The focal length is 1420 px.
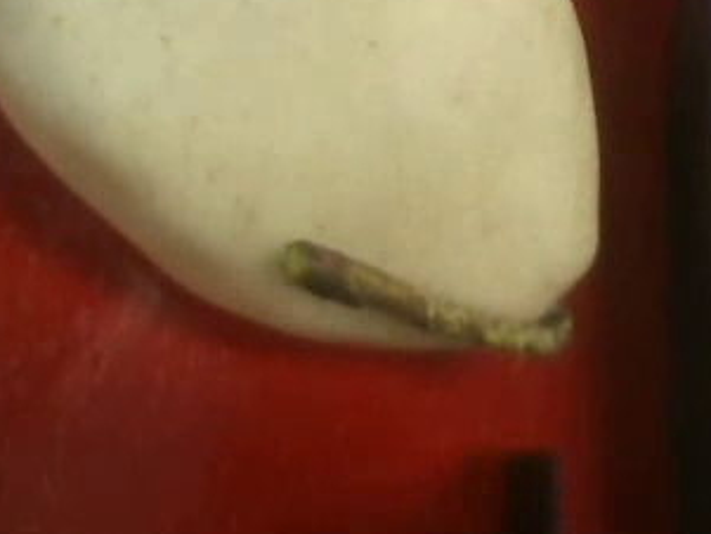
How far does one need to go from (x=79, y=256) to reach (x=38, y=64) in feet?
0.18

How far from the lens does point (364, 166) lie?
0.17 meters

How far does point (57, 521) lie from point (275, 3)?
3.55 inches

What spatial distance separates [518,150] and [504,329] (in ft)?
0.07

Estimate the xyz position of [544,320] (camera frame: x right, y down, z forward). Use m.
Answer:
(0.025, 0.007, 0.186)

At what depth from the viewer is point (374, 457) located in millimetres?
220

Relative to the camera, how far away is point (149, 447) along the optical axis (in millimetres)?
220

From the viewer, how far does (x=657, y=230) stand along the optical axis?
0.737 ft

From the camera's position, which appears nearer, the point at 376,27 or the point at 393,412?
the point at 376,27

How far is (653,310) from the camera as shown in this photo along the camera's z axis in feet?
0.73

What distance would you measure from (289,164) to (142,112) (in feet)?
0.06

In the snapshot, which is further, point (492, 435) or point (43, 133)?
point (492, 435)

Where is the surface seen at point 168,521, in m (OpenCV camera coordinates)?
(-0.028, 0.038, 0.217)

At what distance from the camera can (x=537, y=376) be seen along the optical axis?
22.2cm

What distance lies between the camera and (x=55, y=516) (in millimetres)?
217

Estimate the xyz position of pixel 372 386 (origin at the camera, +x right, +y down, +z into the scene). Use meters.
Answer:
(0.003, 0.019, 0.222)

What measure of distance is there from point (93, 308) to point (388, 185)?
7.0cm

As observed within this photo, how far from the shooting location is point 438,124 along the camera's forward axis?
171 mm

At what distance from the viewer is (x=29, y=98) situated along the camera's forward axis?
17.7 cm

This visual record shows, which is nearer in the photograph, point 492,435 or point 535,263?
point 535,263

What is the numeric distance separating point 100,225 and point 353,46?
0.233 ft
